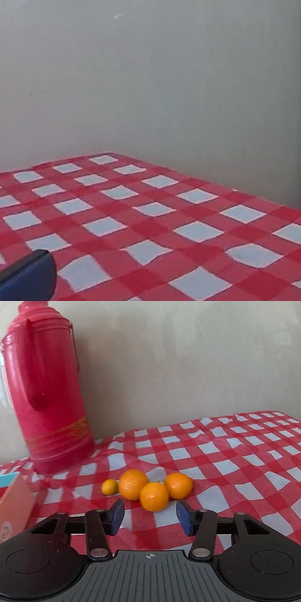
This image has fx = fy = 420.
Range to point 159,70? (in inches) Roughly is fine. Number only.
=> 26
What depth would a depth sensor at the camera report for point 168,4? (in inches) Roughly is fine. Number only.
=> 26
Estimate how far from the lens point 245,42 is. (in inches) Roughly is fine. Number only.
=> 30
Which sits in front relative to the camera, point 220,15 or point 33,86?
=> point 33,86
